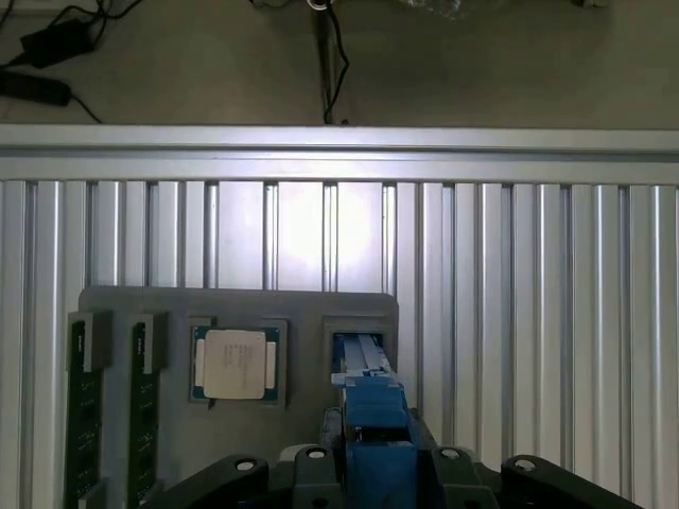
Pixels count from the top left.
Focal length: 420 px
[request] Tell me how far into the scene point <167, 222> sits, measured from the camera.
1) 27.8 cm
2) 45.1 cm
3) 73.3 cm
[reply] 1)
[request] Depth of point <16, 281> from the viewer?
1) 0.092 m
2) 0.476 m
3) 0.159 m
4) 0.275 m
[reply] 4)
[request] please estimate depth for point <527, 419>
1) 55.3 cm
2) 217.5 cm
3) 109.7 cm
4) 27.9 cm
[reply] 4)
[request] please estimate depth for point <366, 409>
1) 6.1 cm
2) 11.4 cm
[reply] 2)
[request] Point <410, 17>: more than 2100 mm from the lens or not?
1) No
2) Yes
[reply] 1)
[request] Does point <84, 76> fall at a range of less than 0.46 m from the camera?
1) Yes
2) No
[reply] 2)
